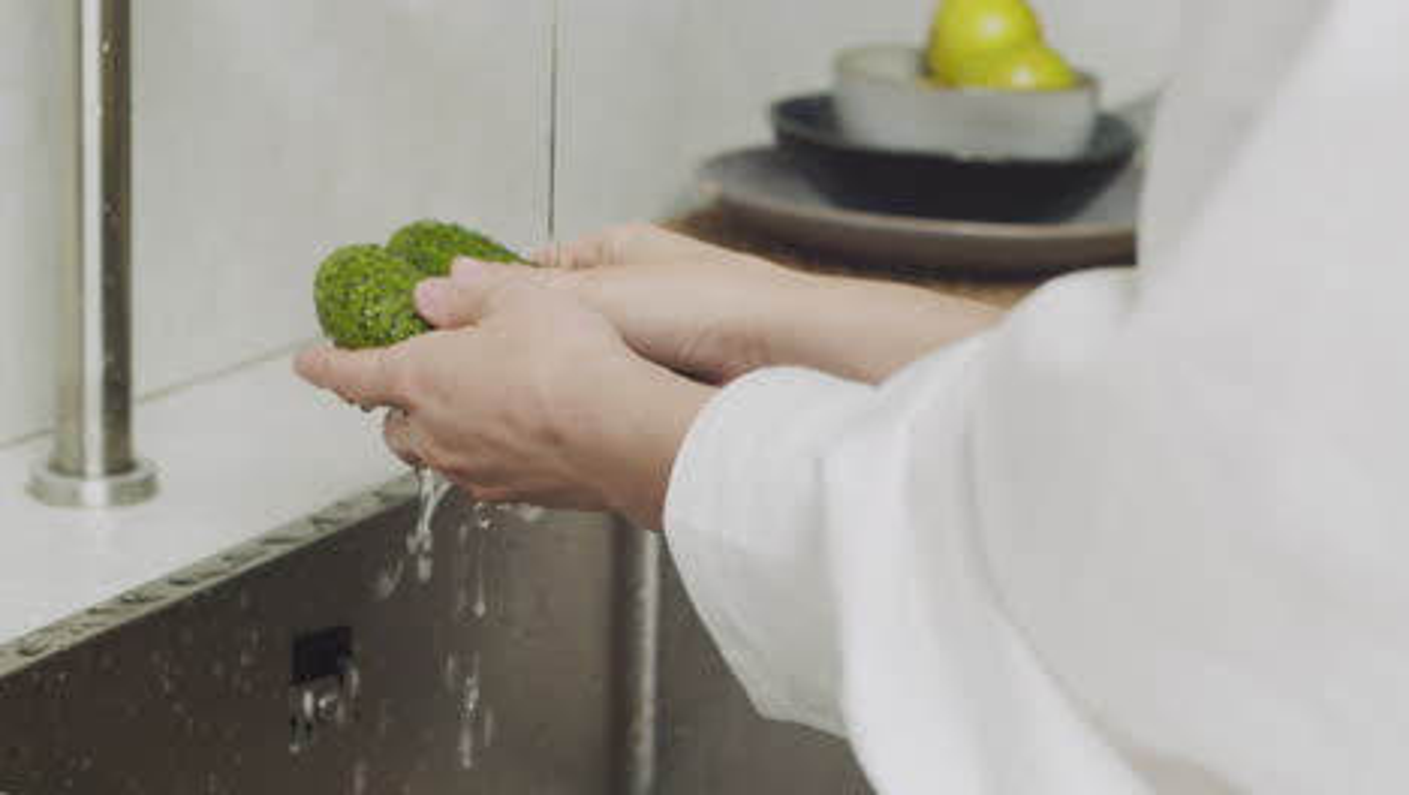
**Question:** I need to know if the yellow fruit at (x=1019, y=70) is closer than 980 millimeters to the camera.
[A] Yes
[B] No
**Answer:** B

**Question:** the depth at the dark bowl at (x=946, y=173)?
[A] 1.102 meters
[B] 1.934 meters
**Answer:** B

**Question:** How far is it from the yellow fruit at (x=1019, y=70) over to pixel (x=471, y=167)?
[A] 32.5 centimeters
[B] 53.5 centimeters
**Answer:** A

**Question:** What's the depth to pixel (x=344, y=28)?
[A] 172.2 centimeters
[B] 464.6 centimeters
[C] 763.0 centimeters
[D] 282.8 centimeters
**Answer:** A

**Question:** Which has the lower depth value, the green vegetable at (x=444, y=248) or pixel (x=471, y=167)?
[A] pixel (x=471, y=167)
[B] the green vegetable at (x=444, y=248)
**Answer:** B

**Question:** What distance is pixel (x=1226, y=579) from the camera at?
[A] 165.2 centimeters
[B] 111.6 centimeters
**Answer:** B

